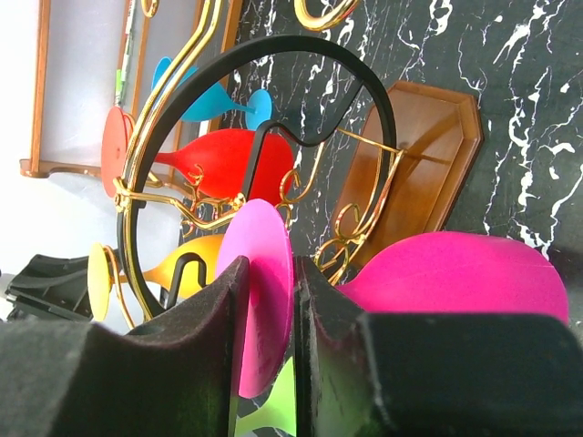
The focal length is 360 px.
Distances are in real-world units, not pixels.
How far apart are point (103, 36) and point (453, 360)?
32.84 inches

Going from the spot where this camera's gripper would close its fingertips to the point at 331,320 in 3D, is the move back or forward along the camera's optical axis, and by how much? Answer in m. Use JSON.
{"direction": "back", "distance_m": 0.071}

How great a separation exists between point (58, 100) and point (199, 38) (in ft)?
2.003

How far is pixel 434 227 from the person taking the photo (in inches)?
13.95

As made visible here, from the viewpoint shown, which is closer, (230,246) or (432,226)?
(230,246)

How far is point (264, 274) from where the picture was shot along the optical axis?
136mm

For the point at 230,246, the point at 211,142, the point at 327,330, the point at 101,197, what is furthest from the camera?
the point at 101,197

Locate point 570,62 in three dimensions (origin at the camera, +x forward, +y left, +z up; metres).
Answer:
(0.282, -0.221, 0.127)

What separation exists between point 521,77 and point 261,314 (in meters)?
0.317

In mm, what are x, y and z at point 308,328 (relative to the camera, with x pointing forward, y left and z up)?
(90, -4, -27)

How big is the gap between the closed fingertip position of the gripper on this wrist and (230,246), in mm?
29

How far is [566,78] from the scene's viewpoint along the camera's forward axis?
0.284 m

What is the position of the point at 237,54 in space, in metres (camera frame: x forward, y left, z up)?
(0.219, 0.034, 0.103)

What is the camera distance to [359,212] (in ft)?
1.386

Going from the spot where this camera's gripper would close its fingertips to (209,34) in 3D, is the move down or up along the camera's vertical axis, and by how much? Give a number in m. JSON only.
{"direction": "up", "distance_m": 0.123}

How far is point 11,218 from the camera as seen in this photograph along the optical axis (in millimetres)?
682

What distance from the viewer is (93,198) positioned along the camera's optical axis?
2.495ft

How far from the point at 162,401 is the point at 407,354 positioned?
0.041 metres

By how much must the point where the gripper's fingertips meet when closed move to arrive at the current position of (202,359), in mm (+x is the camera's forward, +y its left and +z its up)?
(-82, 9, -9)

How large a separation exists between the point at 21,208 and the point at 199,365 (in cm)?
80.5

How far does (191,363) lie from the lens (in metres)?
0.060

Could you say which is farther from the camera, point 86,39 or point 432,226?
point 86,39

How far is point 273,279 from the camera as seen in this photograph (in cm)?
12.9

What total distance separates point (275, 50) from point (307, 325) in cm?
20.1

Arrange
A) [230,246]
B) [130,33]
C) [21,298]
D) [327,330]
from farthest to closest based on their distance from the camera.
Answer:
[130,33] → [21,298] → [230,246] → [327,330]

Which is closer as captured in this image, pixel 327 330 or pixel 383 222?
pixel 327 330

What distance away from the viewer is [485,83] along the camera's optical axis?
1.082 feet
